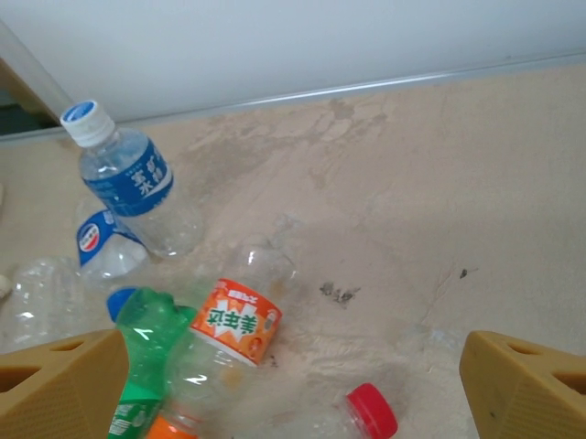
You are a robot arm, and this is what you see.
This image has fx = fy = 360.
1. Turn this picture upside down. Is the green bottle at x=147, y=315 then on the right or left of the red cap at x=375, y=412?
Right.
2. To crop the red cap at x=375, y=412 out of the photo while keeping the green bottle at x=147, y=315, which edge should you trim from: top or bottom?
Bottom.
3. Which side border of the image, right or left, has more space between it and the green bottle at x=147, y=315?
Right.
